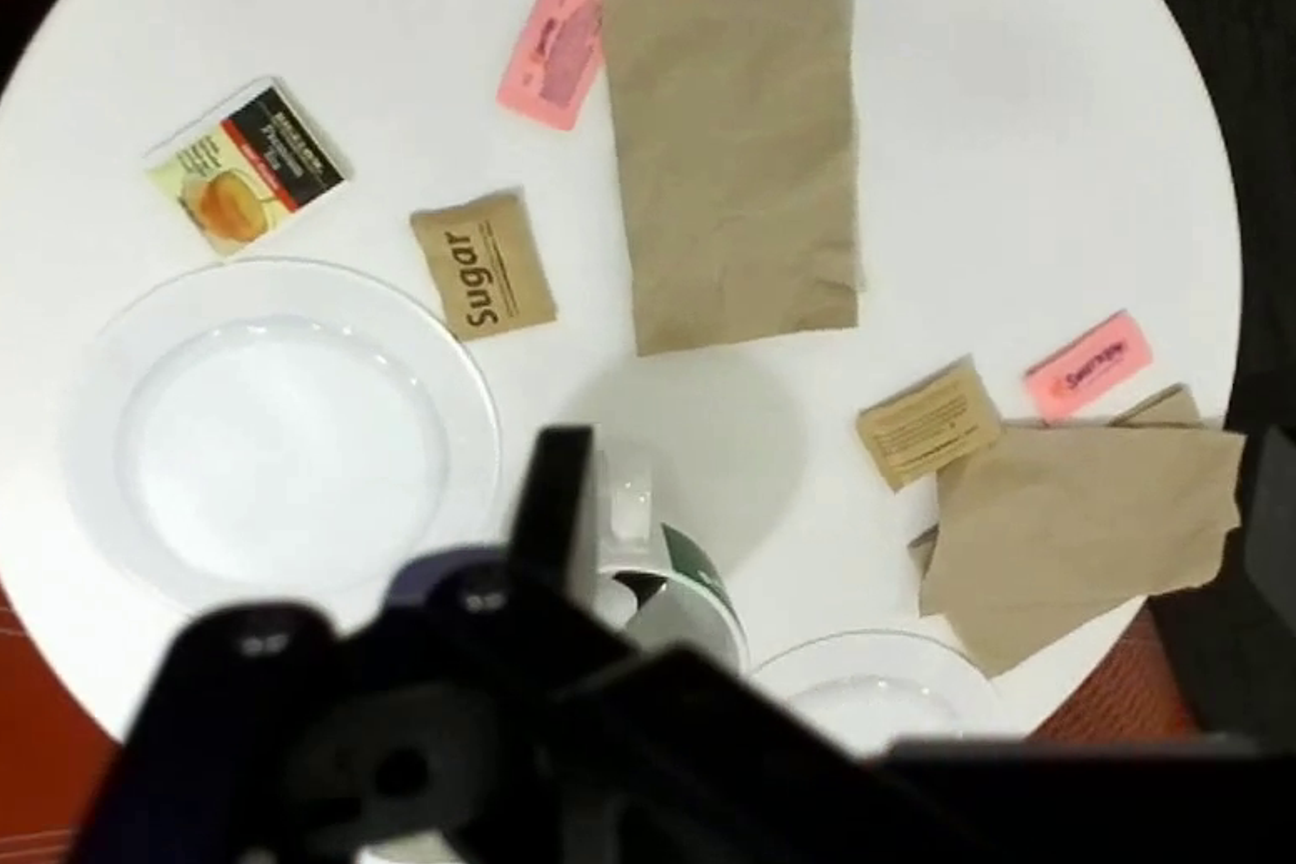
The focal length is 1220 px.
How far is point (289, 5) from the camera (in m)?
0.486
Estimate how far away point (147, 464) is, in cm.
53.9
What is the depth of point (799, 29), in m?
0.521
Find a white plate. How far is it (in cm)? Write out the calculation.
Position in the image: (286, 419)
Edge pixels: (70, 415), (499, 466)
Apparent size = sqrt((499 - 70)^2 + (466 - 415)^2) = 432 px
Real size: about 18.5 cm
Distance = focal length * real size / apparent size = 1220 * 18.5 / 432 = 52.2 cm
